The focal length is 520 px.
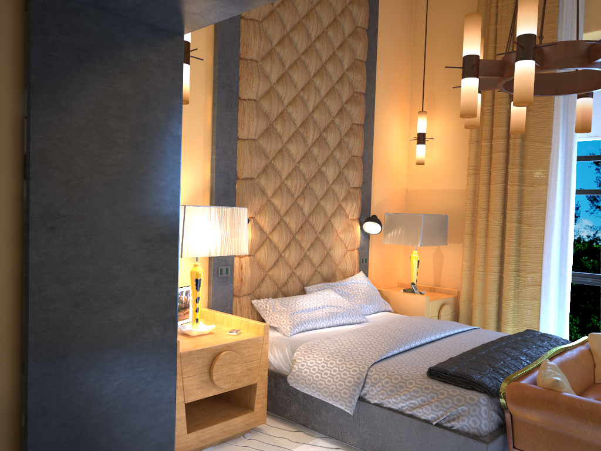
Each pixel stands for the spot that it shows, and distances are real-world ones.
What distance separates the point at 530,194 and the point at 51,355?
4.09 metres

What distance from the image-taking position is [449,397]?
2.65 metres

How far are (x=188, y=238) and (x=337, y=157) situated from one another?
208 centimetres

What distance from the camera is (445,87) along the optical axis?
5.29m

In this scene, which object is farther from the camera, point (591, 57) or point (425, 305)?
point (425, 305)

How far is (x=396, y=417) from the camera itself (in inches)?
112

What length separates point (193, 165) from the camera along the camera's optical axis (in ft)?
11.9

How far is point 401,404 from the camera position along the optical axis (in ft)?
9.23

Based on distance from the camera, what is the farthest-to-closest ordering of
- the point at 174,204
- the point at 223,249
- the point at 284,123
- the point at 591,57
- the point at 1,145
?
the point at 284,123 → the point at 223,249 → the point at 591,57 → the point at 174,204 → the point at 1,145

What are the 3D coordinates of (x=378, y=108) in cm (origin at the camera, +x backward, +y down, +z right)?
(-518, -127, 78)

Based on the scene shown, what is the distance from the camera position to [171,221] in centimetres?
210

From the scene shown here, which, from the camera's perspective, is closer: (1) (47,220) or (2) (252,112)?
(1) (47,220)

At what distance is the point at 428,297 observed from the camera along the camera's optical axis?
472 centimetres

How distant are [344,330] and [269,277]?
0.72 meters

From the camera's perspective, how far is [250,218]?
3.94m

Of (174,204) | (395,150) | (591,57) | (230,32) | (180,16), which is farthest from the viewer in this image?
(395,150)

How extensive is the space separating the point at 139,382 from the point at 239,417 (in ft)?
4.15

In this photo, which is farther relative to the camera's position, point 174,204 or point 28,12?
point 174,204

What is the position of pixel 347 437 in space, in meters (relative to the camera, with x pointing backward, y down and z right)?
(-3.07, 1.19, 0.28)

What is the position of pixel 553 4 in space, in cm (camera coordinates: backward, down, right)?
(-442, -197, 215)

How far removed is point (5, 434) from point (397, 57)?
4.84m

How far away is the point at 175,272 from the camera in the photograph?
2.13 m

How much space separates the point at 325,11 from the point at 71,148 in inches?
126
